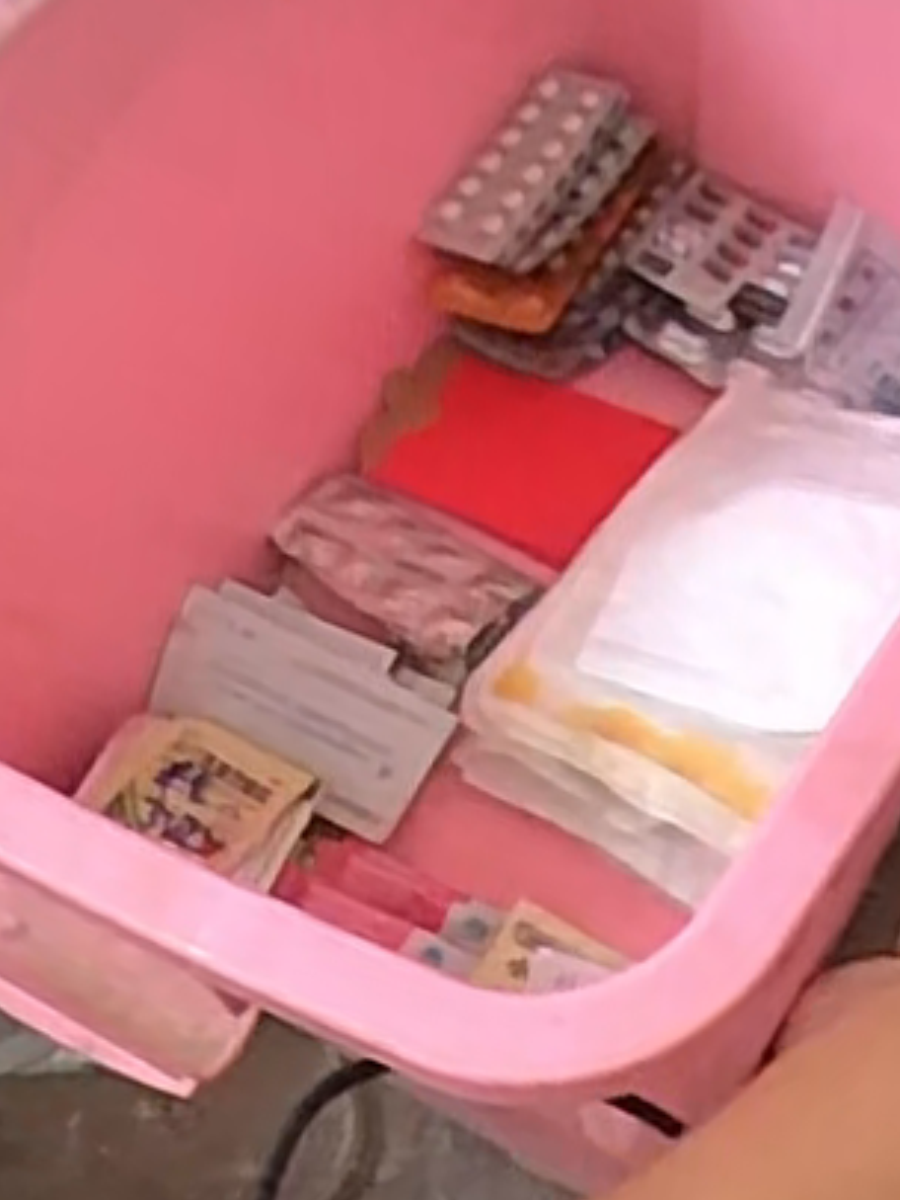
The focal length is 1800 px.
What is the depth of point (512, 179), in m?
0.703
